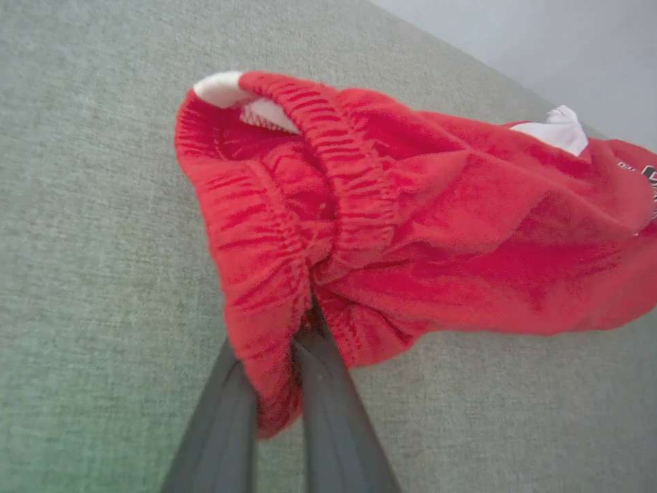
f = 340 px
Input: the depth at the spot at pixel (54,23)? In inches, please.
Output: 4.7 in
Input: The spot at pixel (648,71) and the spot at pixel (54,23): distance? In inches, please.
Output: 27.5 in
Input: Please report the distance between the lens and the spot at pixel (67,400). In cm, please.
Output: 7.9 cm
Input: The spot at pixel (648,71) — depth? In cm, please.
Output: 50.3 cm
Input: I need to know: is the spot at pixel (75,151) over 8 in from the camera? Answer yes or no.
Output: no
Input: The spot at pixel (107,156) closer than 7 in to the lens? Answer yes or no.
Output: yes
